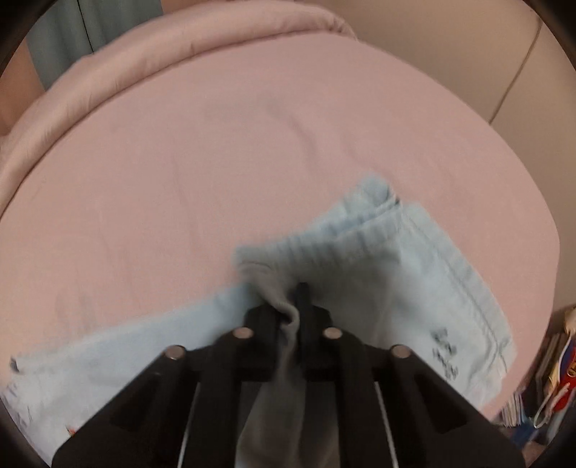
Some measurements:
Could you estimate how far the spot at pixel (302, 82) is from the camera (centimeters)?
20.7 cm

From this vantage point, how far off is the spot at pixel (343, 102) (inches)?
7.5 in

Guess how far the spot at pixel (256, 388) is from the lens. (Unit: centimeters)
9.6 cm

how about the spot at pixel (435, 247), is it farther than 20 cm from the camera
No

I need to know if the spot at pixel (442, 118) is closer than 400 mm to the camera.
Yes

